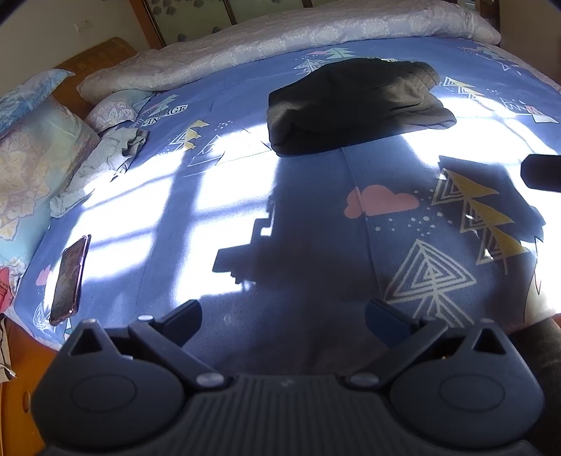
Prompt: Please give distance of the spot at <187, 156> from the spot at <386, 29>. Answer in mm. Just the number.
Response: 799

Prompt: How far off is the spot at <187, 156> from whoever took this picture? Answer in mm. Just the number.
Response: 419

Prompt: Distance, the spot at <119, 126> to the spot at <401, 155>? Answer in mm. Just the number.
Response: 918

Prompt: i need the depth for the spot at <401, 155>
Answer in mm. Just the number.
Response: 283

